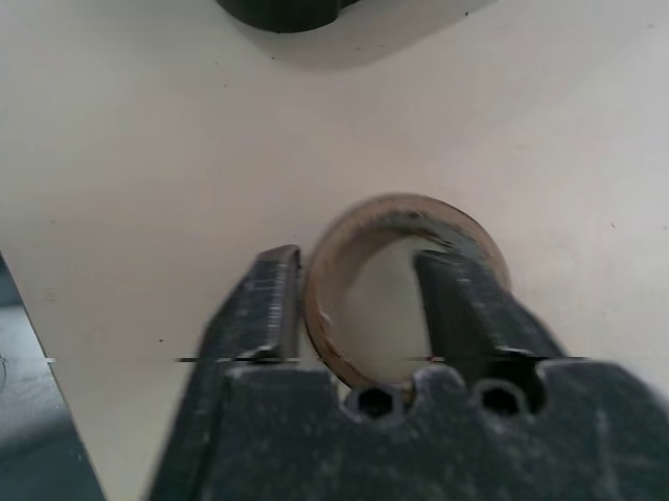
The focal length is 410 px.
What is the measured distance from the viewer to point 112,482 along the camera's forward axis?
10.9cm

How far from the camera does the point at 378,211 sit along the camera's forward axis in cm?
11.3

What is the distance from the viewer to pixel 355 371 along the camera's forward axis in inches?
4.18

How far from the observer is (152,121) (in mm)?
126

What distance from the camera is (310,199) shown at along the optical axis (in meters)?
0.118

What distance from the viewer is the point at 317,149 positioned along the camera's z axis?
0.122m

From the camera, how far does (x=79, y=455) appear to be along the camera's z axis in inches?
4.20

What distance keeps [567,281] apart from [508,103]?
5.7 centimetres

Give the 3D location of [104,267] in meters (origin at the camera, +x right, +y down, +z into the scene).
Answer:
(-0.065, 0.006, 0.119)

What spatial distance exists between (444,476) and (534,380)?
2.3cm

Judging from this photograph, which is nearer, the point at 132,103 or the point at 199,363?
the point at 199,363

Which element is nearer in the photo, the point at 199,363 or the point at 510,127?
the point at 199,363

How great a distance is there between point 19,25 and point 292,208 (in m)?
0.109

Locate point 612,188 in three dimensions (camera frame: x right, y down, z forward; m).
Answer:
(0.085, -0.018, 0.123)

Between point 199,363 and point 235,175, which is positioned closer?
point 199,363

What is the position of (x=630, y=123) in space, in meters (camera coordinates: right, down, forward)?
(0.094, -0.039, 0.127)

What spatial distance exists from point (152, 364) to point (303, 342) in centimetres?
4.3

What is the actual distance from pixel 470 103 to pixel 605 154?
0.144ft

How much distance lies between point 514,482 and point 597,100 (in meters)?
0.126

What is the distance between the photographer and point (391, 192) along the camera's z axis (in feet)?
0.383

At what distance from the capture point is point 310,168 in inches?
4.75
